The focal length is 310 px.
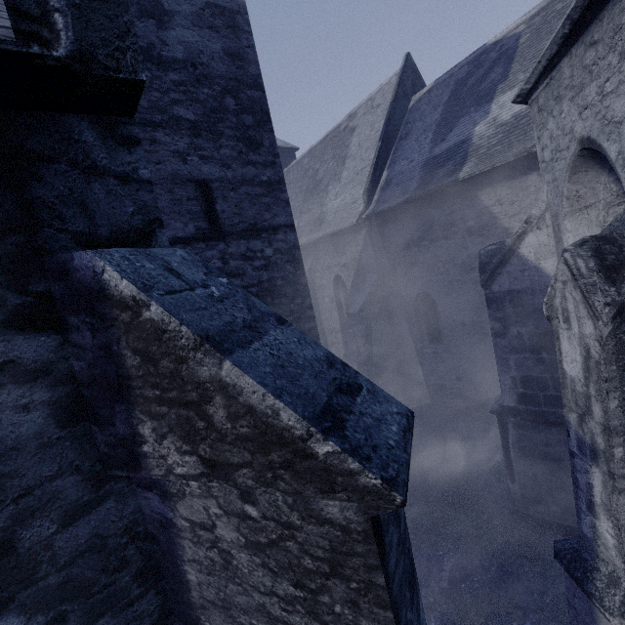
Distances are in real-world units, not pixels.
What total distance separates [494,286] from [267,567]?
552cm

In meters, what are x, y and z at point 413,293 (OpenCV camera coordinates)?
(3.59, -0.68, 11.09)

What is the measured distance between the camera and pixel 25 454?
1.68 metres

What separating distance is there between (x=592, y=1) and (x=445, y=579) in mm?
8026

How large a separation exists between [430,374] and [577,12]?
9.95 metres

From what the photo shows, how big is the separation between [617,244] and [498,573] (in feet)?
19.2

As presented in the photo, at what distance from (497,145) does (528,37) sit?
403cm

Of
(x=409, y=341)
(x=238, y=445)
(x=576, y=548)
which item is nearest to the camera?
(x=238, y=445)

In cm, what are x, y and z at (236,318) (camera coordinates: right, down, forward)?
(-41, 3, 167)

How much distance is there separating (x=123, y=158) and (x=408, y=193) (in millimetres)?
9463

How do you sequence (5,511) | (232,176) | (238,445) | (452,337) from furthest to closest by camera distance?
(452,337) > (232,176) > (5,511) > (238,445)

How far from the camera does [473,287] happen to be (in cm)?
926

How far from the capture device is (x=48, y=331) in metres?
1.74

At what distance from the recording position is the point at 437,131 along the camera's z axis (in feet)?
34.1

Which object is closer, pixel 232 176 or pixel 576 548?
pixel 576 548

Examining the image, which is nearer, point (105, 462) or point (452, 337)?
point (105, 462)

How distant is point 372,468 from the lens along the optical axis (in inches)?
48.3

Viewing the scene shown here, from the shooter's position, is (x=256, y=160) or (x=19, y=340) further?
(x=256, y=160)

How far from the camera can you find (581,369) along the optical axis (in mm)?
2639

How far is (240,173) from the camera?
484 centimetres

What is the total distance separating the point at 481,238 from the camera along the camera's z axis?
28.6ft

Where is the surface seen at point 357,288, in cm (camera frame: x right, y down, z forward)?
(187, -99, 1289)

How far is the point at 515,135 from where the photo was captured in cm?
762
